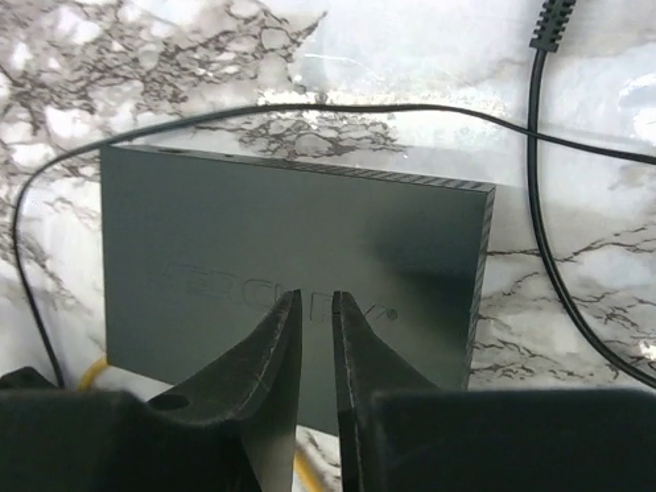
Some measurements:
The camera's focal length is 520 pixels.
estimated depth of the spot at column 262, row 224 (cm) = 19.0
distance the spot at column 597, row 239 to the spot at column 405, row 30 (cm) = 9.6
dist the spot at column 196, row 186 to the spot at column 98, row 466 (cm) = 17.2
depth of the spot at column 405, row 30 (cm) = 17.9
